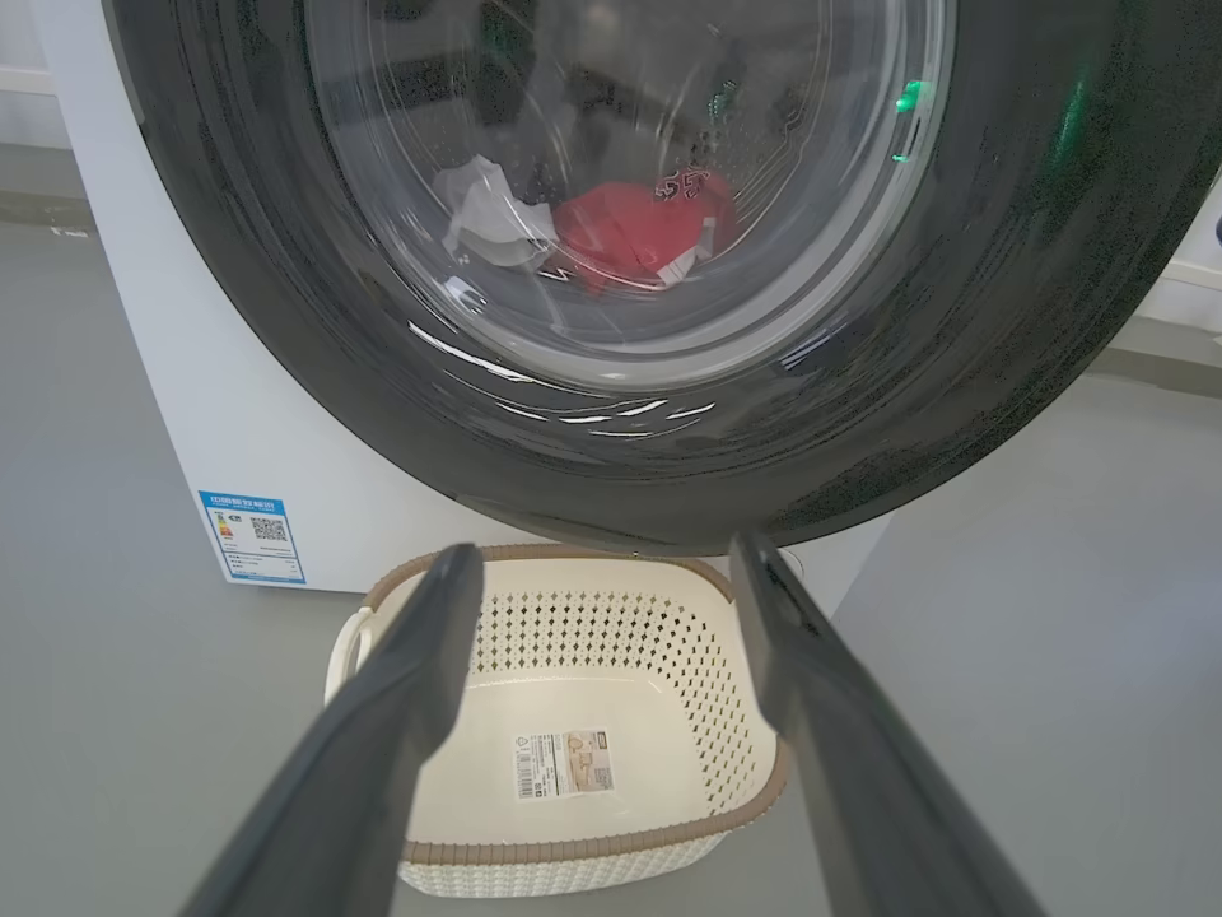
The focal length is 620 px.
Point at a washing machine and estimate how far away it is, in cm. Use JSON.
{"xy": [616, 275], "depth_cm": 43.4}
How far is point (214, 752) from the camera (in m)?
0.44
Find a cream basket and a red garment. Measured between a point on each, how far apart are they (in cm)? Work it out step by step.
Cream basket: at (605, 641), depth ≈ 52.3 cm
Red garment: at (639, 231), depth ≈ 43.4 cm
Difference in the image plane ≈ 31.6 cm
Depth difference = 52.3 - 43.4 = 8.9 cm
Total distance = √(difference in the image plane² + depth difference²) = √(31.6² + 8.9²) = 32.8 cm
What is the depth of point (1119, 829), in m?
0.48
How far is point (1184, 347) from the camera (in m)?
1.24
